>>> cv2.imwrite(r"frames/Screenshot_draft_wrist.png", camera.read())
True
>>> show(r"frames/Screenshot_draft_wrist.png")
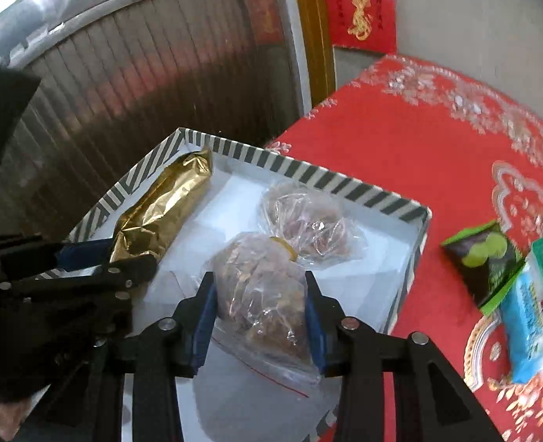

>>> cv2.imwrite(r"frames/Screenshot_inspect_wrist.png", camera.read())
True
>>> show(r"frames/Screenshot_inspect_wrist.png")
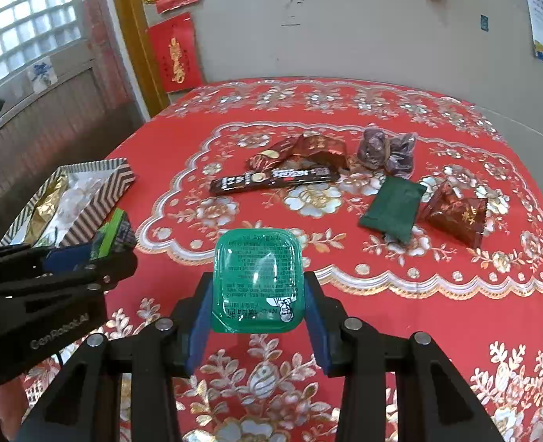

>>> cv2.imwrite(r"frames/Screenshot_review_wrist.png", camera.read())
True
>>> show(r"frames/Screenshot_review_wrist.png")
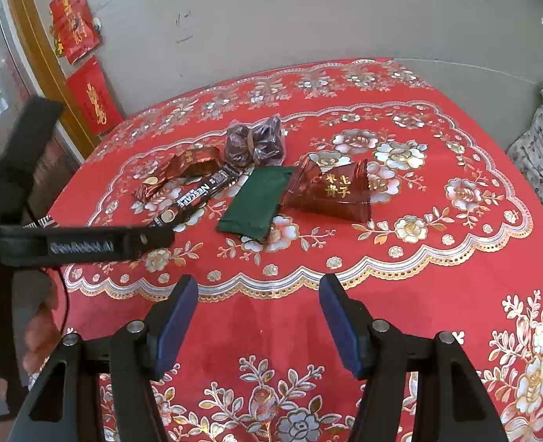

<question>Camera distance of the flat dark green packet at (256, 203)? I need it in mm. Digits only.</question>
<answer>223</answer>
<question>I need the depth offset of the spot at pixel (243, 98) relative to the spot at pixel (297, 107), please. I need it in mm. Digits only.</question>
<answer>76</answer>
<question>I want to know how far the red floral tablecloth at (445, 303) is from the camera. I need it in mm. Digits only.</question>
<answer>133</answer>
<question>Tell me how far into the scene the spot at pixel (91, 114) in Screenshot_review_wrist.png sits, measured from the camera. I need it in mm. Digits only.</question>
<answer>596</answer>
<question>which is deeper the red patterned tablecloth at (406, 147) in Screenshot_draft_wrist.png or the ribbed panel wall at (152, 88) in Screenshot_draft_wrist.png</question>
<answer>ribbed panel wall</answer>
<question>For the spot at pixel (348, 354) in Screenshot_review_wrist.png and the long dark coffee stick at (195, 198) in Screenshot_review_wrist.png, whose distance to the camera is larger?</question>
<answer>long dark coffee stick at (195, 198) in Screenshot_review_wrist.png</answer>
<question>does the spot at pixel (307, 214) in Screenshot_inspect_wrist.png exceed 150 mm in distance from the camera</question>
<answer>Yes</answer>
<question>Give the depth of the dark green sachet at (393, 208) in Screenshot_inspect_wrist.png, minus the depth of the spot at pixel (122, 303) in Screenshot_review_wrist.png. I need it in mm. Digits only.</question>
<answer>29</answer>
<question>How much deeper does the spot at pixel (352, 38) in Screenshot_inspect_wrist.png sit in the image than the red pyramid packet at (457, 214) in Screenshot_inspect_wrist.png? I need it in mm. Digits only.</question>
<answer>285</answer>
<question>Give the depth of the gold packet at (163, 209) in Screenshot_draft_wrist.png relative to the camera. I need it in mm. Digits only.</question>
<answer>164</answer>
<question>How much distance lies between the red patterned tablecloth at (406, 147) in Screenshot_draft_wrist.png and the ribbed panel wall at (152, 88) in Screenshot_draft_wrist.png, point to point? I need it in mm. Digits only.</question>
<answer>349</answer>
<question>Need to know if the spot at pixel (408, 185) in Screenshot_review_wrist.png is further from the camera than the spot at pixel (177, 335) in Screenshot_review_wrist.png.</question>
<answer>Yes</answer>
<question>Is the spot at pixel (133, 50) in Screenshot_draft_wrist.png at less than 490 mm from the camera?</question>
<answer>Yes</answer>
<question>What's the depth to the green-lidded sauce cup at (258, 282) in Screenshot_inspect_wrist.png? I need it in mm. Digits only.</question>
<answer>109</answer>
